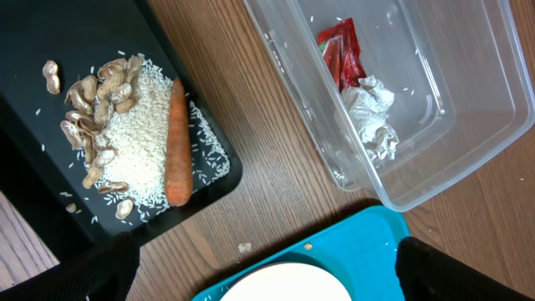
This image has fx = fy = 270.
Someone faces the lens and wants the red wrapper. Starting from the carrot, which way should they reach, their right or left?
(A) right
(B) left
B

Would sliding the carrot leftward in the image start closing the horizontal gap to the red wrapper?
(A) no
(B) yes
A

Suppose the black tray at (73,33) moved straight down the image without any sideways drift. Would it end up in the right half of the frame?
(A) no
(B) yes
A

